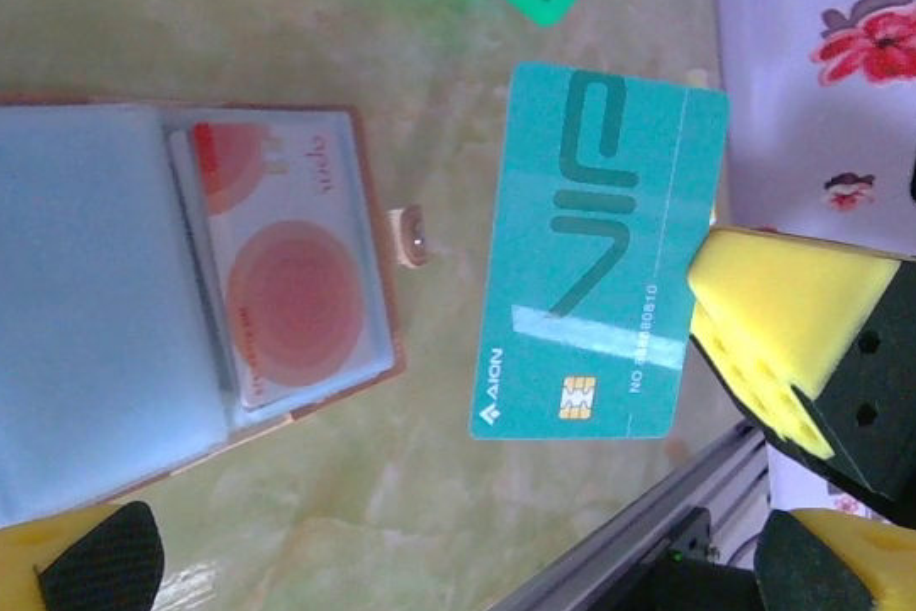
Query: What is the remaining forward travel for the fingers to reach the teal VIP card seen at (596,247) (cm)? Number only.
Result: 6.9
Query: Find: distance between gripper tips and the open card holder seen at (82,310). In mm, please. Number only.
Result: 117
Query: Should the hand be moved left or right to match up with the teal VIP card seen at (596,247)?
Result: right
